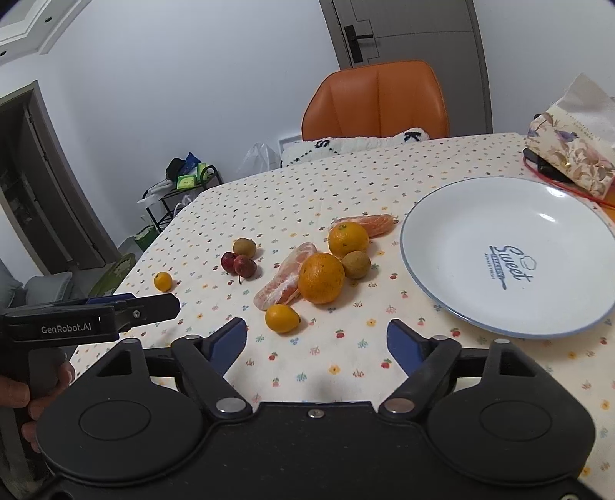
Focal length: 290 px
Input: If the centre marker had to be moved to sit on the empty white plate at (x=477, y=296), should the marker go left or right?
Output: Right.
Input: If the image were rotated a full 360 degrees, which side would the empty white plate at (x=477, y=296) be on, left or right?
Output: Right.
